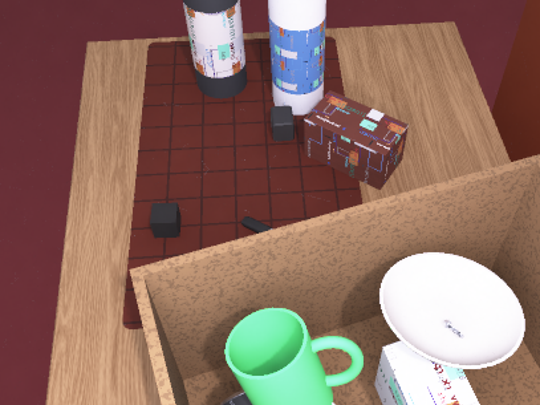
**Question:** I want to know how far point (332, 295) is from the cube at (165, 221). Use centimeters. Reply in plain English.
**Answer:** The distance separating point (332, 295) and the cube at (165, 221) is roughly 25.0 cm.

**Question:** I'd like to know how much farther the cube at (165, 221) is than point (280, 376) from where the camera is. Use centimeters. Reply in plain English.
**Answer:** With point (280, 376) set to zero depth, the cube at (165, 221) sits at 33.2 cm.

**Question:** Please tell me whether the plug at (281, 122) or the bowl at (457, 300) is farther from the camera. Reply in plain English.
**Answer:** Of the pair the plug at (281, 122) and the bowl at (457, 300), the one farther out is the plug.

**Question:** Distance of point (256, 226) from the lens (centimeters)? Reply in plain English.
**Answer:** Point (256, 226) lies at roughly 83.9 cm from the camera.

